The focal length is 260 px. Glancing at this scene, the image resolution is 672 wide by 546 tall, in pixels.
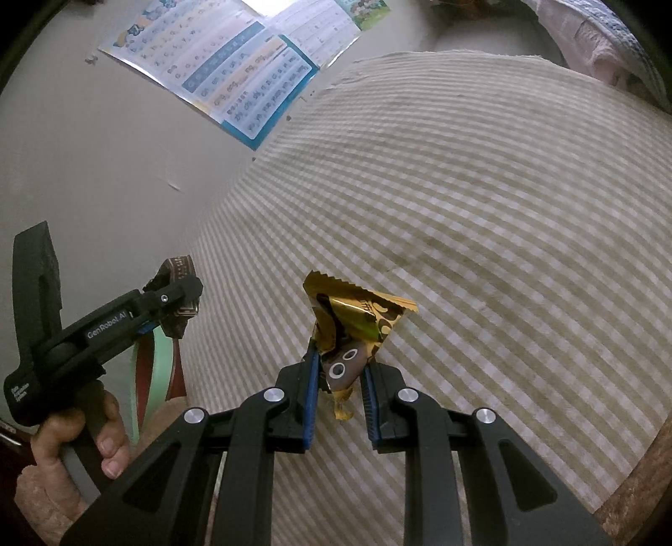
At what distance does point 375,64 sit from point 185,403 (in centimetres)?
54.7

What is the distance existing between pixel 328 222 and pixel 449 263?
0.108 metres

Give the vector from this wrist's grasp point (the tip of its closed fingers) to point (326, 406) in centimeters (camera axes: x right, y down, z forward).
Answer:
(-0.7, 3.9, 1.5)

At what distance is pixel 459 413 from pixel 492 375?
4.2cm

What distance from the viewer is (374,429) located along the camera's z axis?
2.61 inches

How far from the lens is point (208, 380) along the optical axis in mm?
234

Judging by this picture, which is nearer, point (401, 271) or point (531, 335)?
point (531, 335)

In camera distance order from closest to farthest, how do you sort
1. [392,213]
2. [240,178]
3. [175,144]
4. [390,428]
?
[390,428]
[392,213]
[240,178]
[175,144]

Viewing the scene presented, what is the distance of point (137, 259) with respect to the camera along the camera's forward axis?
0.464 m

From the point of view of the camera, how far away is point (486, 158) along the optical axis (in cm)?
13.5

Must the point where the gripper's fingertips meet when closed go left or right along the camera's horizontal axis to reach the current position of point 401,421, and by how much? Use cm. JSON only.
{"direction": "right", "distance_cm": 1.9}

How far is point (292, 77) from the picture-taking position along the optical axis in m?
0.586

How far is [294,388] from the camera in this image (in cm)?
8.3

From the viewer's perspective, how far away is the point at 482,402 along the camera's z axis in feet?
0.312

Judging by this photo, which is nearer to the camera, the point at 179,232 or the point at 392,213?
the point at 392,213

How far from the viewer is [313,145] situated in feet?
0.900

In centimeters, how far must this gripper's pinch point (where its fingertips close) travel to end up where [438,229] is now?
9.2

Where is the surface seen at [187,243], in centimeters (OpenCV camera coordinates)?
(-36.2, -9.6, 54.6)

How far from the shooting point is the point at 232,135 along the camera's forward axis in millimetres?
543

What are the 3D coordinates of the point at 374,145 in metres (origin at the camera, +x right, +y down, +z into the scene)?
(0.034, -0.125, 0.209)

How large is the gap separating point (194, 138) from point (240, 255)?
43.7cm

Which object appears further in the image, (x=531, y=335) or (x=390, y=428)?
(x=531, y=335)

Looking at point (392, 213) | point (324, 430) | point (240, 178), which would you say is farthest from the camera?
point (240, 178)

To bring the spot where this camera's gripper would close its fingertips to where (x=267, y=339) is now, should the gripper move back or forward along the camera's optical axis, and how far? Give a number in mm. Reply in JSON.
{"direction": "forward", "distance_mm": 70}

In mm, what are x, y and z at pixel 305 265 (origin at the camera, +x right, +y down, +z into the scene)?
(-24, -14, 203)

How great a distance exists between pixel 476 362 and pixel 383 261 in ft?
0.273

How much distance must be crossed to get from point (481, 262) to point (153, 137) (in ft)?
2.151
